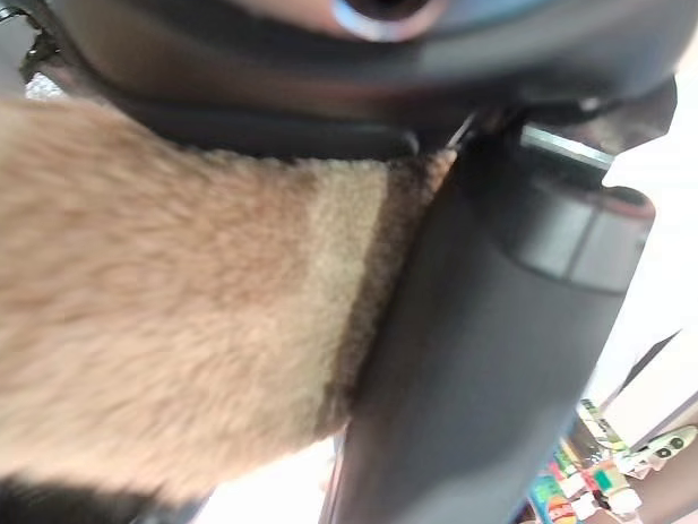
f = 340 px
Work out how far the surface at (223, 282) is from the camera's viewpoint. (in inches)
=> About 2.7 in.
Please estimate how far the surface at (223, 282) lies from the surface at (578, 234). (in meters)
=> About 0.061 m.
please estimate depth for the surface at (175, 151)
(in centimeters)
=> About 6.6 cm.
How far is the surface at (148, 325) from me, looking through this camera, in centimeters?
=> About 6.2 cm.
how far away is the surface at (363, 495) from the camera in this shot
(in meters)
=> About 0.073 m.
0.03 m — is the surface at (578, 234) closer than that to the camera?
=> No.
